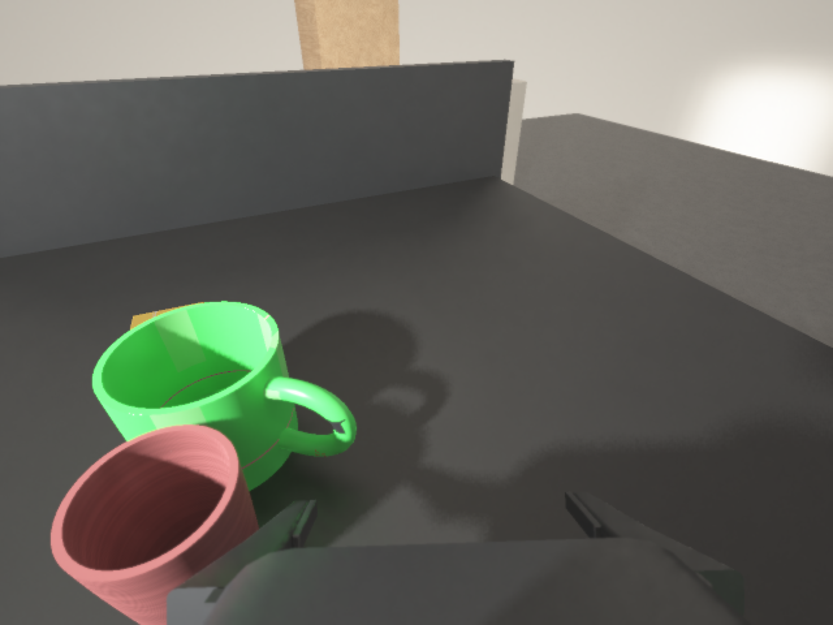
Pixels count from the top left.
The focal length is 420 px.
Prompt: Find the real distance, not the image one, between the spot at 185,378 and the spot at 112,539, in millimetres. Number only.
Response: 96

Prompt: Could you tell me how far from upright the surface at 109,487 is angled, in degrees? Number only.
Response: 2

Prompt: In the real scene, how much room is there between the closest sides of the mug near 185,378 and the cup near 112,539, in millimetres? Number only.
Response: 6

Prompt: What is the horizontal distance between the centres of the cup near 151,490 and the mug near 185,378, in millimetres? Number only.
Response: 70

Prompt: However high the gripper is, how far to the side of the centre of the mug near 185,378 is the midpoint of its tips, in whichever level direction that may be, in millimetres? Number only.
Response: 126

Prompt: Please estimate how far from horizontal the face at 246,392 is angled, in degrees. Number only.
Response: 89

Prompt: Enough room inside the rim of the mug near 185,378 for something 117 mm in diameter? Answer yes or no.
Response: No

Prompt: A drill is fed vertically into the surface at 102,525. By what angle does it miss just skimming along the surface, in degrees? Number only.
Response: 3

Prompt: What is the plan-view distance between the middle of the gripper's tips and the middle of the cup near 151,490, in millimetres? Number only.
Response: 95

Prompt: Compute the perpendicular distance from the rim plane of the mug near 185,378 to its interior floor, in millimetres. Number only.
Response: 58

